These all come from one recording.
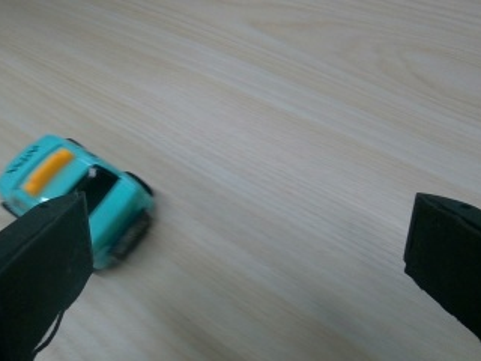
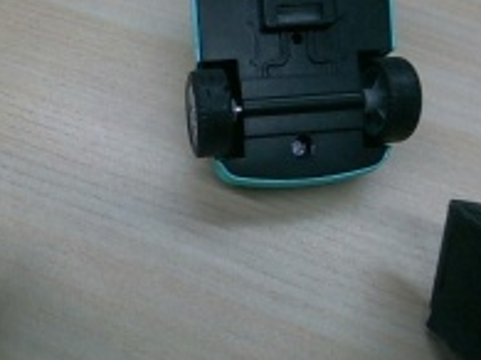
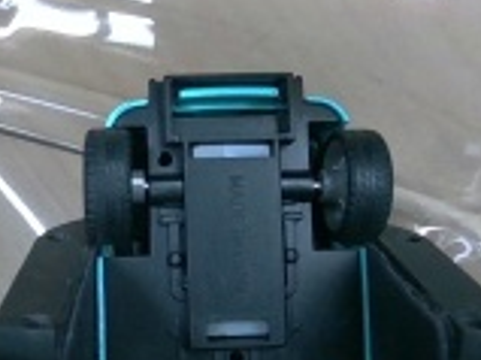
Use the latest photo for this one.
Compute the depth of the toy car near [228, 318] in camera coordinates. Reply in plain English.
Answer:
It's roughly 9.3cm from the lens.
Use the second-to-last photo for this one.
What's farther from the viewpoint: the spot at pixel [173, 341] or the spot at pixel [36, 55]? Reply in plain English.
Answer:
The spot at pixel [36, 55] is further away.
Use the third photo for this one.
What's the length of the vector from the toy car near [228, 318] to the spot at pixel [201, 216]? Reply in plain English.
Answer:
Best guess: 1.5cm.
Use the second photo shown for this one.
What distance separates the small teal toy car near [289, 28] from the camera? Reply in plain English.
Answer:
Its depth is about 10.3cm.
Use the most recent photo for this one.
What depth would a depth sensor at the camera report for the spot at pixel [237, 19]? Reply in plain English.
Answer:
Estimated at 19.3cm.
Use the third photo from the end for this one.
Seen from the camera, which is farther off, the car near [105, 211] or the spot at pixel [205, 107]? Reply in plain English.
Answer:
The spot at pixel [205, 107].
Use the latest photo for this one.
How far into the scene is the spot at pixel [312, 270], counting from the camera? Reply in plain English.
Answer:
Close to 9.7cm.
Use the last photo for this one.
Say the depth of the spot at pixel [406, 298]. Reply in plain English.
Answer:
Its depth is about 8.4cm.
